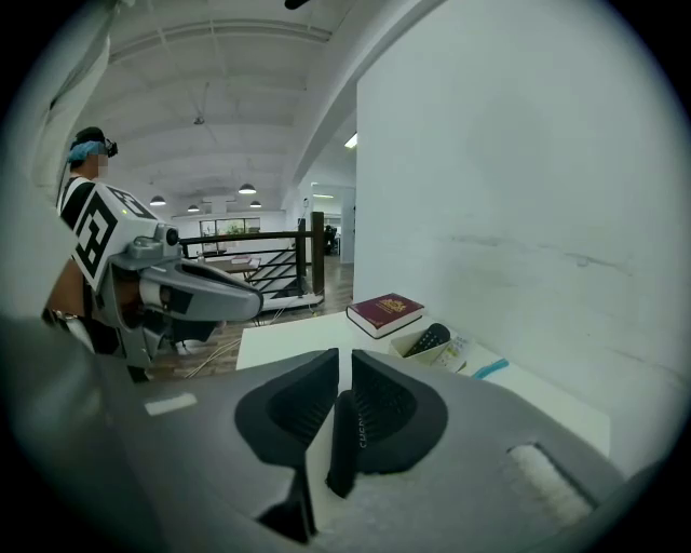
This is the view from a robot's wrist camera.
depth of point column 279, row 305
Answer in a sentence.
Seen from the camera, point column 279, row 305 lies at a depth of 193 cm.
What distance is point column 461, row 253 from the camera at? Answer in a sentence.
The camera sees point column 461, row 253 at a depth of 41 cm.
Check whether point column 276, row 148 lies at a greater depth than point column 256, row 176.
No
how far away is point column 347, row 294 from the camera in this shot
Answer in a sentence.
Looking through the camera, point column 347, row 294 is about 257 cm away.
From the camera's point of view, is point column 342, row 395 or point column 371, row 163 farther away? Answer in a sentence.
Of the pair point column 371, row 163 and point column 342, row 395, the one farther out is point column 371, row 163.
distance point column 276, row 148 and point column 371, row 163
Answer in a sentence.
The direct distance between point column 276, row 148 and point column 371, row 163 works out to 443 cm.
